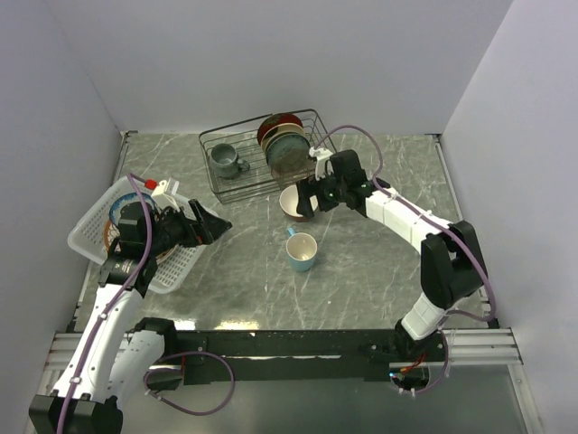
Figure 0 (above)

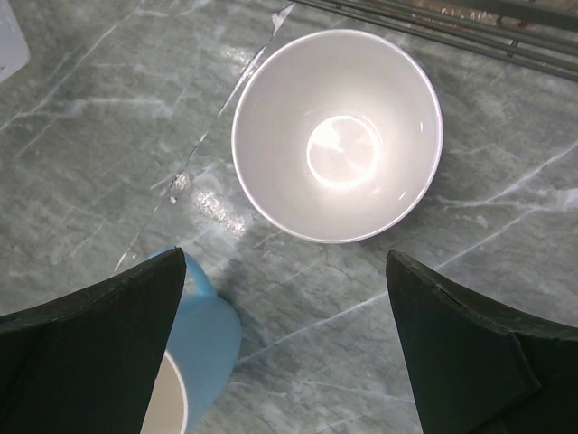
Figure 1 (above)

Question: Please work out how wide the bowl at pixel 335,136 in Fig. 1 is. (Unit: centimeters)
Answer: 11.4 centimetres

